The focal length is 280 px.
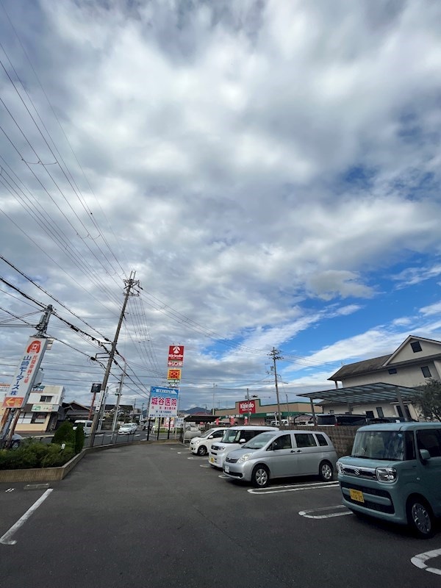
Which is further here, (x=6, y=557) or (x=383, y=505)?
(x=383, y=505)

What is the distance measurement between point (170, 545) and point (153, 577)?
0.96 meters

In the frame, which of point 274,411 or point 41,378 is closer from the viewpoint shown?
point 41,378

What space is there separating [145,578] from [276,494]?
5.13m

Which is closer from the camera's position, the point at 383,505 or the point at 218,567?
the point at 218,567

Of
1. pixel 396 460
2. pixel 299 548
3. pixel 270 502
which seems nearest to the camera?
pixel 299 548

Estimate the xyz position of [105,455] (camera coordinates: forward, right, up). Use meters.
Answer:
(16.11, -6.67, -9.35)

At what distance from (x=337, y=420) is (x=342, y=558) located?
1626cm

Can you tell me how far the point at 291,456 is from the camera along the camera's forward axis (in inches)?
342

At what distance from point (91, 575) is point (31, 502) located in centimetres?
444

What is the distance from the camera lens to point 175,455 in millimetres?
16641

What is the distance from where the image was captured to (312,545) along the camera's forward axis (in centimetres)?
427

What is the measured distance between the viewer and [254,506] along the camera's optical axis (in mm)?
6289

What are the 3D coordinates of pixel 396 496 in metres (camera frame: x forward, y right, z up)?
(4.60, 2.92, -3.35)

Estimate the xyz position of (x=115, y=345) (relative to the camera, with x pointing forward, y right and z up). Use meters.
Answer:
(20.58, -7.81, -3.78)

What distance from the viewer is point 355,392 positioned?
53.3 feet

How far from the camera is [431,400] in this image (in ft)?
41.6

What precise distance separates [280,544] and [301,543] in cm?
34

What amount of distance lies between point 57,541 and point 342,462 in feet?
17.5

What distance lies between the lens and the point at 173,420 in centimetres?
3491

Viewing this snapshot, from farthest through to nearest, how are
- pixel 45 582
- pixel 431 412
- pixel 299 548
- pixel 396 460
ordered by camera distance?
pixel 431 412 → pixel 396 460 → pixel 299 548 → pixel 45 582

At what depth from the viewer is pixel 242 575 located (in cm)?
342

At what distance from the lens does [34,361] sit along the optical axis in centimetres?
1232
